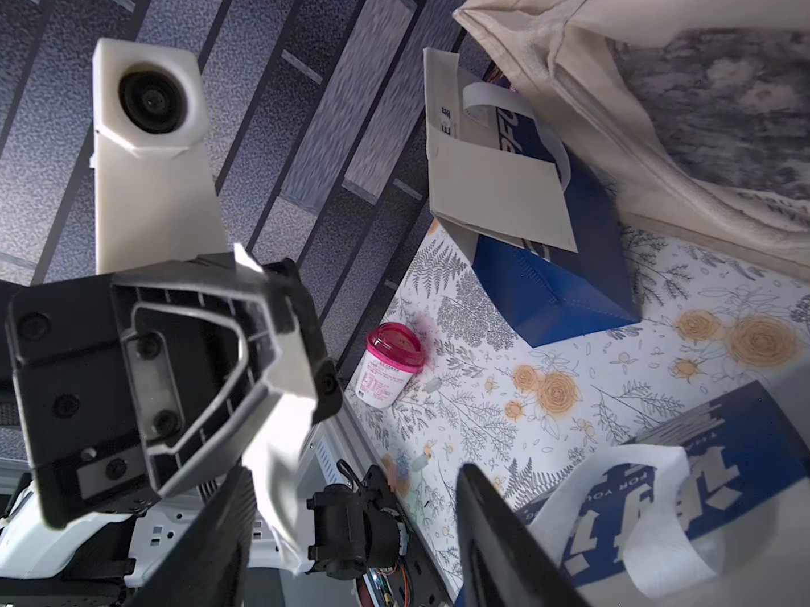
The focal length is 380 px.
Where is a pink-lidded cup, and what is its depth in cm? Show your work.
Pixel: (391, 363)
Endpoints: (357, 395), (413, 332)
Span in pixels = sqrt((413 - 357)**2 + (395 - 332)**2) = 84 px
Actual span ~ 13.1 cm
Distance from the camera = focal length * actual span / span in pixels = 380 * 13.1 / 84 = 59.3 cm
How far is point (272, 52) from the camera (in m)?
0.568
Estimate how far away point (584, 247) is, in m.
0.343
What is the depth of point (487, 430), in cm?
48.1
